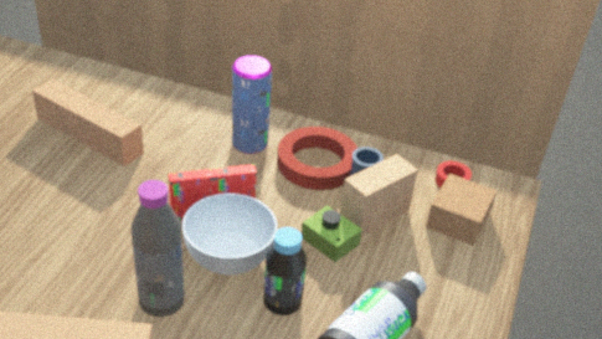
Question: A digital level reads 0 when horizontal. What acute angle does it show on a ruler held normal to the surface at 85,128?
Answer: 0°

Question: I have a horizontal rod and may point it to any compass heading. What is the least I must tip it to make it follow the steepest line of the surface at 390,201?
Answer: 90°

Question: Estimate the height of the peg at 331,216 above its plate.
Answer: 1.3 centimeters

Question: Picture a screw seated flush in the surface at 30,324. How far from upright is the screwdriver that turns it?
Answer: 0°

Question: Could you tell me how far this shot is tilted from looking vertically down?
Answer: 51°

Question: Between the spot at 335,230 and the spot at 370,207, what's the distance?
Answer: 5.3 centimeters

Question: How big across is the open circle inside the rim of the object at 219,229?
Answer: 10.9 centimeters

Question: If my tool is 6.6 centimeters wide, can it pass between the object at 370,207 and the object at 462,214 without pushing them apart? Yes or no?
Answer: No

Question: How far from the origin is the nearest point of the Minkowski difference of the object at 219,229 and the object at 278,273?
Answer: 1.7 centimeters

